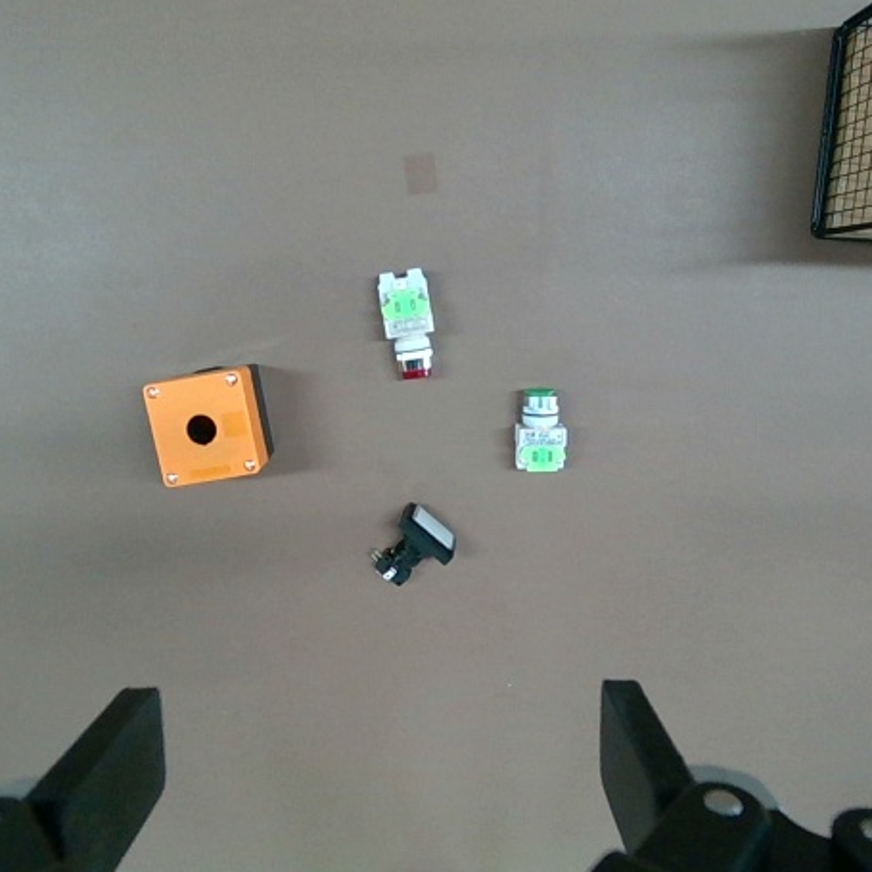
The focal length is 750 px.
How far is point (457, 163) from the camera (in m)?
0.569
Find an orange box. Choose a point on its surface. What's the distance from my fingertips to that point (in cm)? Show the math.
Where the fingertips would meet: pixel (386, 700), depth ≈ 16.4 cm
Orange box: pixel (207, 413), depth ≈ 53.0 cm
Ahead = object depth − fingertip depth = 53.0 − 16.4 = 36.6 cm
Right of the fingertips ≈ -15.1 cm
Down from the fingertips ≈ -6.7 cm
Straight-line distance = √(ahead² + right² + down²) = √(36.6² + (-15.1)² + (-6.7)²) = 40.2 cm
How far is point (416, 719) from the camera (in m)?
0.647
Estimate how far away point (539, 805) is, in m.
0.666
